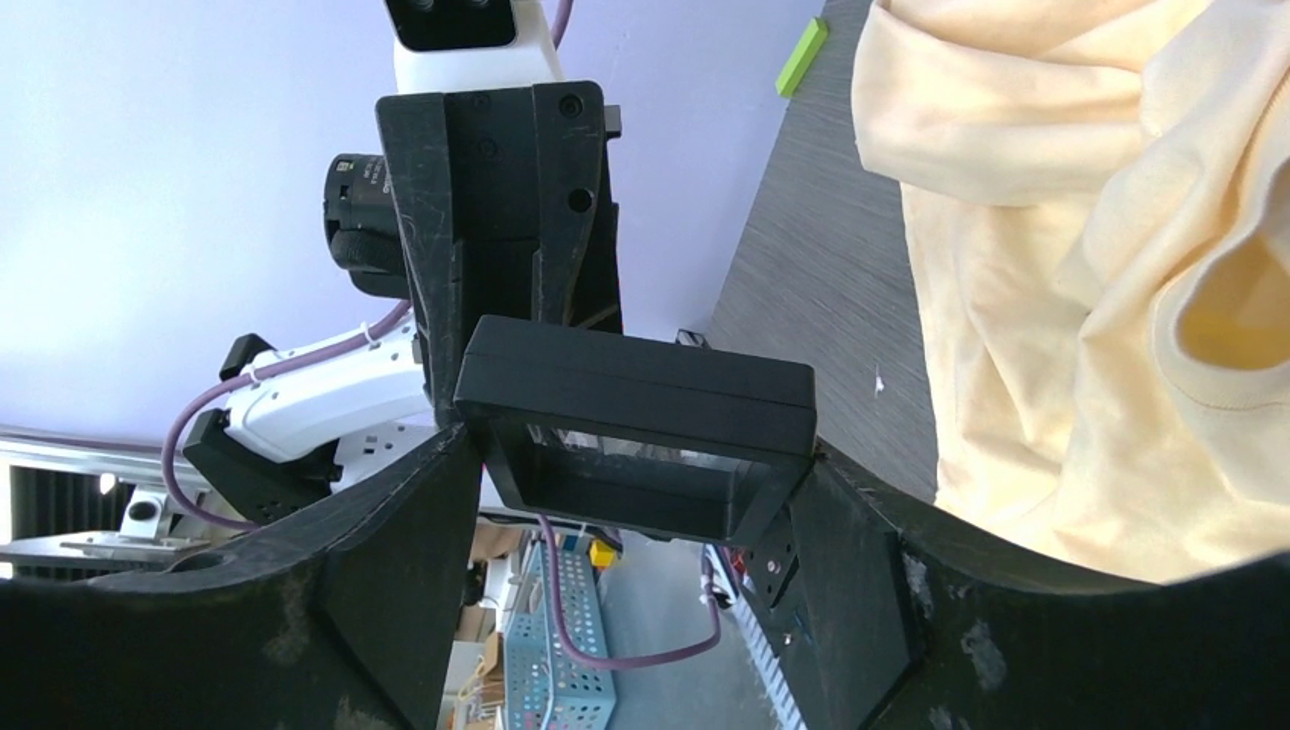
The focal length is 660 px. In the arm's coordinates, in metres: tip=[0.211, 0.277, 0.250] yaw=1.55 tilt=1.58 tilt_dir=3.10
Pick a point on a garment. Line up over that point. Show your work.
Garment: at (1073, 125)
Spot straight below the gripper: (728, 462)
Gap right in the picture ≈ 0.049 m
Gap up in the picture ≈ 0.176 m
Picture right, in the arm's axes = (cos(yaw), sin(yaw)) = (cos(1.55), sin(1.55)) = (0.021, 1.000)
Picture up, in the arm's axes = (-sin(yaw), cos(yaw)) = (-1.000, 0.021)
Move = gap right * picture right + gap up * picture up = 0.049 * (0.021, 1.000) + 0.176 * (-1.000, 0.021) = (-0.175, 0.053) m
Target = tip + move = (0.211, 0.277) + (-0.175, 0.053) = (0.036, 0.330) m
Distance to move = sqrt((-0.175)^2 + 0.053^2) = 0.183 m
Lined up before moving (within 0.02 m)? 0.183 >= 0.02, so no
